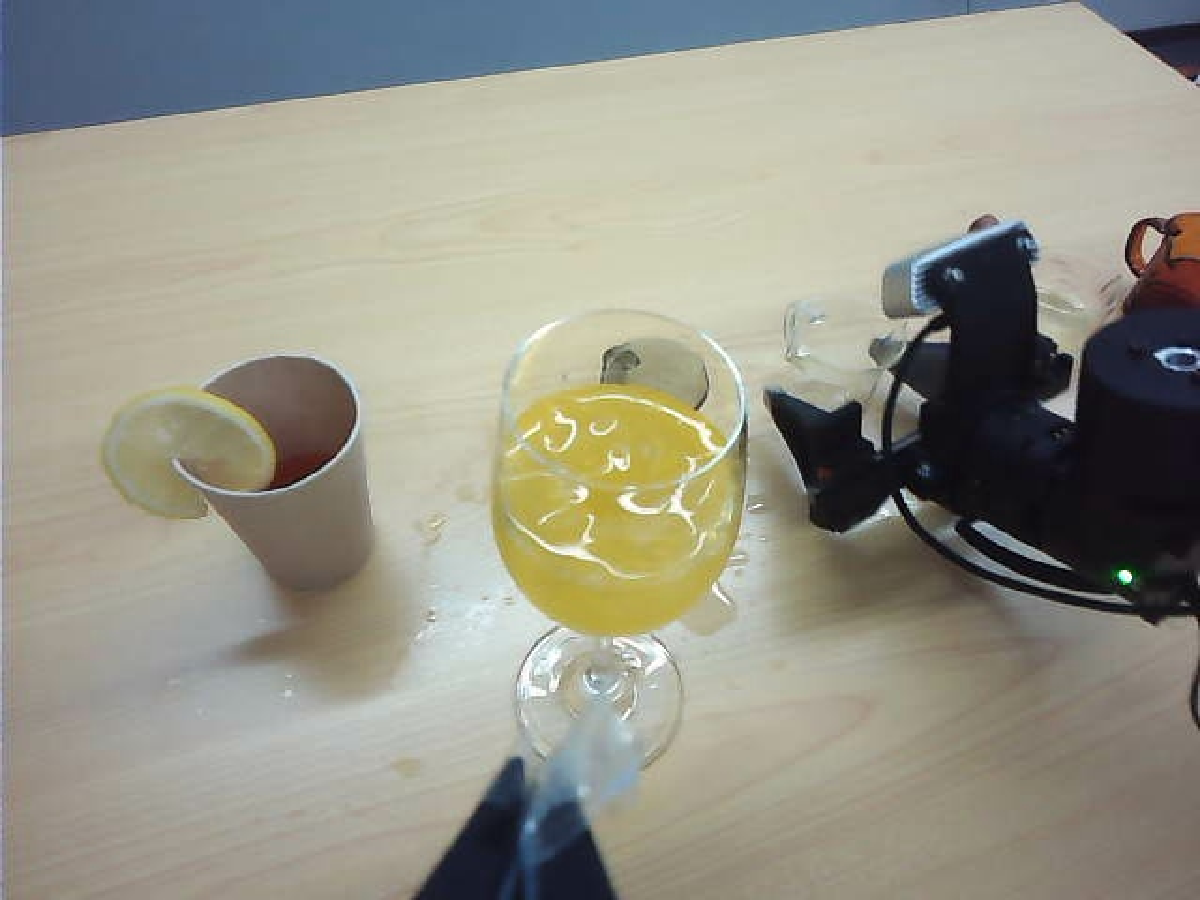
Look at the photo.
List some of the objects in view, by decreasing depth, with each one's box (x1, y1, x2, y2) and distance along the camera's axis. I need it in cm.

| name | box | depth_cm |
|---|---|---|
| paper cup | [176, 354, 373, 589] | 35.8 |
| lemon slice | [101, 386, 276, 518] | 33.6 |
| wine glass | [491, 309, 746, 765] | 23.5 |

